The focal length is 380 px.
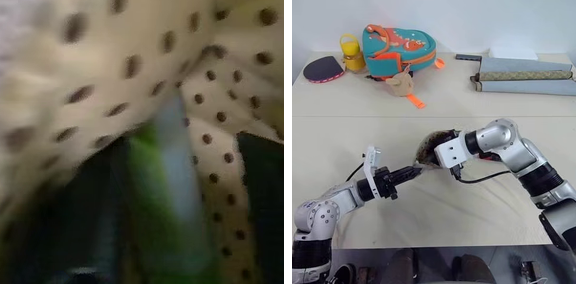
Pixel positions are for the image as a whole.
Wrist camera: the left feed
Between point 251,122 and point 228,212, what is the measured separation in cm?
2.9

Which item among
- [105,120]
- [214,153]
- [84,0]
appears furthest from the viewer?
[214,153]

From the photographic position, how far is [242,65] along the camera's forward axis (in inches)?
3.49

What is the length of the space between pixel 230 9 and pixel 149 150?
0.042 meters

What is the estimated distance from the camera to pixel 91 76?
0.062m

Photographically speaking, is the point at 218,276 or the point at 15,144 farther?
the point at 218,276

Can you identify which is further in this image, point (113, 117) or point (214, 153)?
point (214, 153)

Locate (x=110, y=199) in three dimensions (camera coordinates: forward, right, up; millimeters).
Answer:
(69, -6, -10)

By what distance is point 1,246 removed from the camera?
66 millimetres

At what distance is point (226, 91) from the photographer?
0.335ft

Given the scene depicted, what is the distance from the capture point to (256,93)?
95 millimetres

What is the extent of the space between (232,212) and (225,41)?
0.052 m

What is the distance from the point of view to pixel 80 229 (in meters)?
0.063

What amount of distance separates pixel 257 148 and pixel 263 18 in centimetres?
2.9

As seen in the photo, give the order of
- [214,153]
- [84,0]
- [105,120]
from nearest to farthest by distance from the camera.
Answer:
[84,0] → [105,120] → [214,153]

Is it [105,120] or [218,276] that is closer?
[105,120]

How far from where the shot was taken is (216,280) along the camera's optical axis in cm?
11.4

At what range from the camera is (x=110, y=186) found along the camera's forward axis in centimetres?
7.1

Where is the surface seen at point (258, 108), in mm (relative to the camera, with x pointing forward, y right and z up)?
(99, 31, 9)

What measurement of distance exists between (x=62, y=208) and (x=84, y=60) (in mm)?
26

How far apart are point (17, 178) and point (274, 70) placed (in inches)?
2.33

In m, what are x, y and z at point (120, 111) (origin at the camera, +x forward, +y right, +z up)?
(0.077, -0.004, 0.006)

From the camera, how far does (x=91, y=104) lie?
68mm
